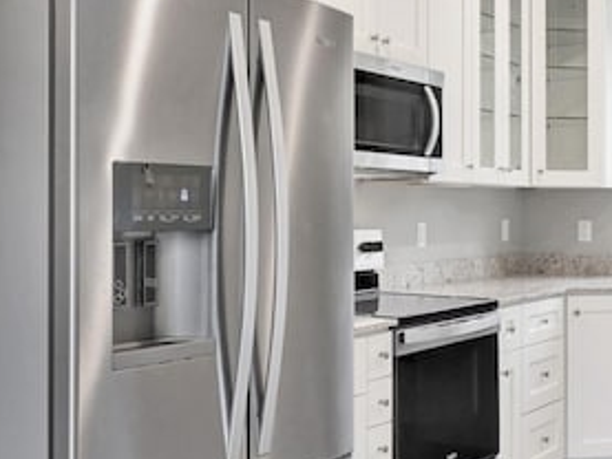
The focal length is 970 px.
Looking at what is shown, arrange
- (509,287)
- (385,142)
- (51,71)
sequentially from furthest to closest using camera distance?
(509,287), (385,142), (51,71)

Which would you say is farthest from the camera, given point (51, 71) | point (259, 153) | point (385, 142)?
point (385, 142)

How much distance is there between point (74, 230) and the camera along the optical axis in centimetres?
178

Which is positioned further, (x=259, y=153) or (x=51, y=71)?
(x=259, y=153)

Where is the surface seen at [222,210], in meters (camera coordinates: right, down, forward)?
(-0.17, -0.04, 2.02)

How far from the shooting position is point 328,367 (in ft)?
7.60

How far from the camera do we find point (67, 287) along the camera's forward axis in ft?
5.84

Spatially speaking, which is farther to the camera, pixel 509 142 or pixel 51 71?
pixel 509 142

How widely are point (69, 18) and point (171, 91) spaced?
0.79 ft

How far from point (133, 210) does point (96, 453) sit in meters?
0.45

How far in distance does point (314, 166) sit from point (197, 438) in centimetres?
69

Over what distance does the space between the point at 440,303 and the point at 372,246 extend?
47 centimetres

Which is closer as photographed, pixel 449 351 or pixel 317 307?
pixel 317 307

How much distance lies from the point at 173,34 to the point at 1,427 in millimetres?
815

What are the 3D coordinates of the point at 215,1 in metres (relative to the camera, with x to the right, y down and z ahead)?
(-0.18, -0.47, 2.01)

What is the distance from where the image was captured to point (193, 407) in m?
1.96

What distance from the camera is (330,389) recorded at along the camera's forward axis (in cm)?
233

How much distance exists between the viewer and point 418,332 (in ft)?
10.5

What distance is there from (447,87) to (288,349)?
2024 millimetres

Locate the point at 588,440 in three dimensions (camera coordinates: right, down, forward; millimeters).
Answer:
(1309, 977, 4374)

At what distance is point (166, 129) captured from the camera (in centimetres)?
192

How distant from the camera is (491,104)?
4318mm

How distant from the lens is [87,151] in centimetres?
179
